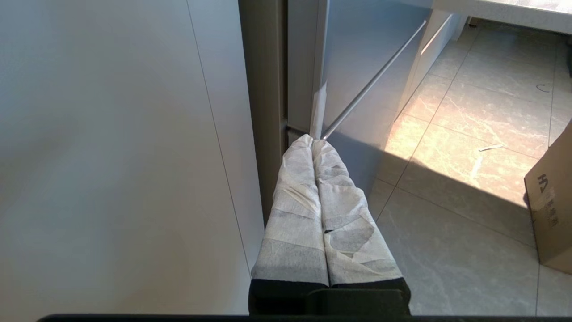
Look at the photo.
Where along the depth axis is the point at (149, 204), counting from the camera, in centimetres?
approx. 30.4 cm
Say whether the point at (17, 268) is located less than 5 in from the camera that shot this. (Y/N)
N
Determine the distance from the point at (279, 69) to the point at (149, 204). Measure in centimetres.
approx. 21.6 cm
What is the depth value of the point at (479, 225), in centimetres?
approx. 117.4 cm
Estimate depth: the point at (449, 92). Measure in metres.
approx. 1.810 m
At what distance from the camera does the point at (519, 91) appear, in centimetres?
approx. 180.8 cm
